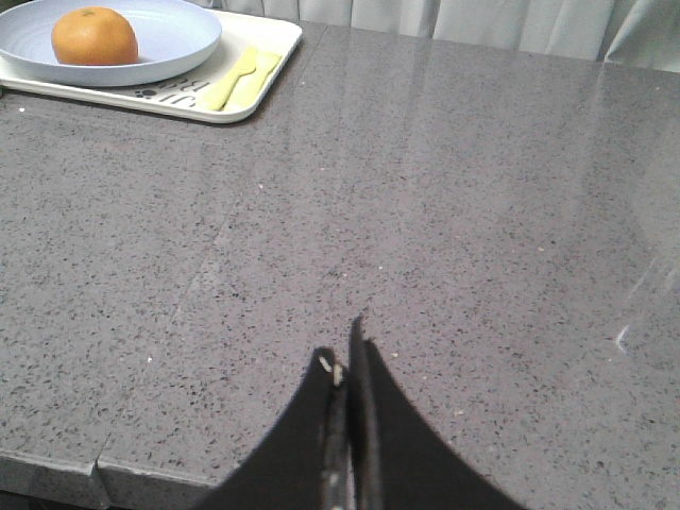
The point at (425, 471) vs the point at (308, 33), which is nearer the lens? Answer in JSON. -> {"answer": "point at (425, 471)"}
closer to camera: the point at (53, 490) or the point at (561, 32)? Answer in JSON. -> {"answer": "point at (53, 490)"}
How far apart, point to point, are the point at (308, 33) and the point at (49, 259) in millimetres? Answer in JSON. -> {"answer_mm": 469}
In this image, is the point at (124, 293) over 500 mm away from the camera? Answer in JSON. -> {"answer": false}
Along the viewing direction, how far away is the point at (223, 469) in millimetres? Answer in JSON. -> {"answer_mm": 236}
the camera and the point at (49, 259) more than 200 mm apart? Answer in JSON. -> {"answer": true}
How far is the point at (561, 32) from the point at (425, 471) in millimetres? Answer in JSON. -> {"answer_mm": 735}
